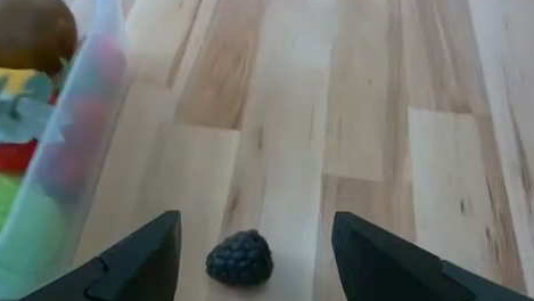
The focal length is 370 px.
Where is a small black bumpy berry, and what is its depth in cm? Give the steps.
Location: (240, 265)
Endpoints: (207, 266), (270, 253)
Span in pixels = √((270 − 207)² + (266 − 253)²) = 64 px
True span ≈ 2.6 cm
Distance = focal length × true span ÷ span in pixels = 370 × 2.6 ÷ 64 = 15.0 cm
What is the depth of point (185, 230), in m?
0.169
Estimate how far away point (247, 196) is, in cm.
17.7
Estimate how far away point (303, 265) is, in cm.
16.0
